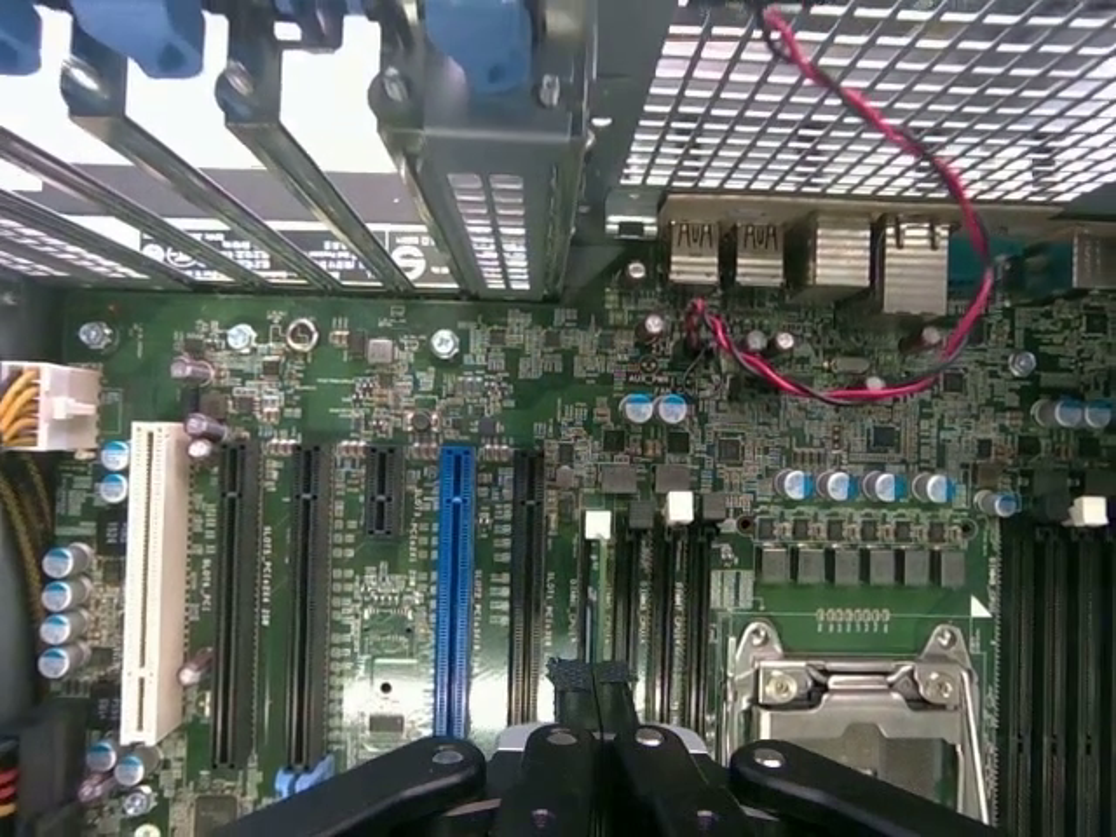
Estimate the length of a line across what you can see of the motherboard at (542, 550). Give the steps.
Actual span ≈ 26.7 cm
Opposite edges: (93, 560), (1000, 540)
Apparent span = √((1000 - 93)² + (560 - 540)²) = 907 px
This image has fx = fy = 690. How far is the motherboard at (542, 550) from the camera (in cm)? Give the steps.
Depth = focal length · actual span / apparent span = 690 · 26.7 / 907 = 20.3 cm
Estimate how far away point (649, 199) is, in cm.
17.3
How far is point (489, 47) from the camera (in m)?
0.083
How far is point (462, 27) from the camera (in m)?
0.081
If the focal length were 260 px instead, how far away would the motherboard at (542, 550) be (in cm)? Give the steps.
Depth = focal length · actual span / apparent span = 260 · 26.7 / 907 = 7.7 cm
